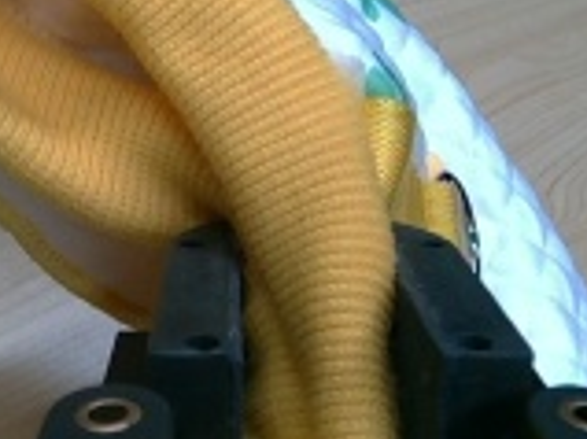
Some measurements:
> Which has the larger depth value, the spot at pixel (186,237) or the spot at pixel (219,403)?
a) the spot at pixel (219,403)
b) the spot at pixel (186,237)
b)
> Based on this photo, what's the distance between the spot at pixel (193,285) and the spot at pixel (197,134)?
18 millimeters
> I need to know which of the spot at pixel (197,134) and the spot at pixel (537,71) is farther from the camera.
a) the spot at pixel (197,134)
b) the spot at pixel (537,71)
b)
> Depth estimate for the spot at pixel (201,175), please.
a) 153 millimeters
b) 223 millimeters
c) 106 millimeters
c)
